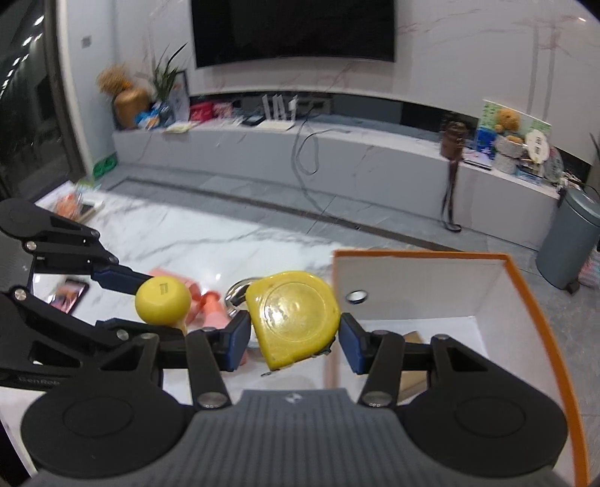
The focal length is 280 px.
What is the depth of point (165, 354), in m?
0.083
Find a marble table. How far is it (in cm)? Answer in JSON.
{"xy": [169, 240], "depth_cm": 49.8}
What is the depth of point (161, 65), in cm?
162.5
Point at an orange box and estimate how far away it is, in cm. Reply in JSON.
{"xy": [413, 255], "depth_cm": 26.9}
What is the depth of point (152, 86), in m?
1.804
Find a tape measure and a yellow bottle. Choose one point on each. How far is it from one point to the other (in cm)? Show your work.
Tape measure: pixel (294, 318), depth ≈ 13.5 cm
Yellow bottle: pixel (163, 300), depth ≈ 14.8 cm
Offset across the image ≈ 7.6 cm
Depth offset = 14.8 − 13.5 = 1.3 cm
Straight-line distance = √(offset across the image² + depth offset²) = √(7.6² + 1.3²) = 7.7 cm
